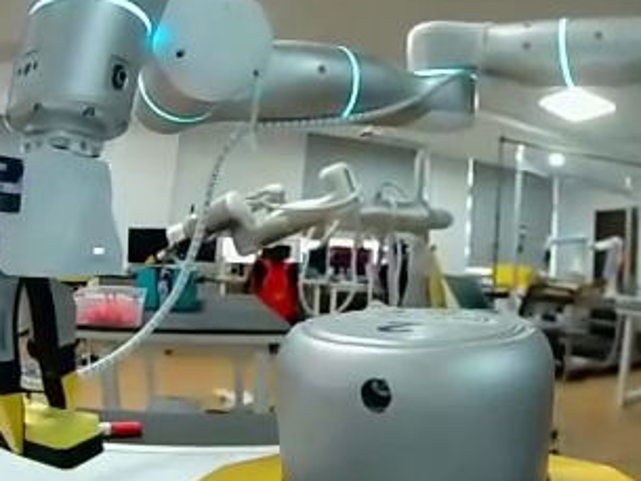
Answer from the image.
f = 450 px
**Roughly how much farther back than the spot at <349, 24> is the spot at <635, 166>, in m?**
The spot at <635, 166> is 1.25 m farther back.

**From the camera's point of view, is the spot at <473, 242> more than 6 m away?**
No

**How far back from the spot at <352, 421> is the spot at <591, 395> along the optical axis, in m?**
Around 2.78 m deeper.

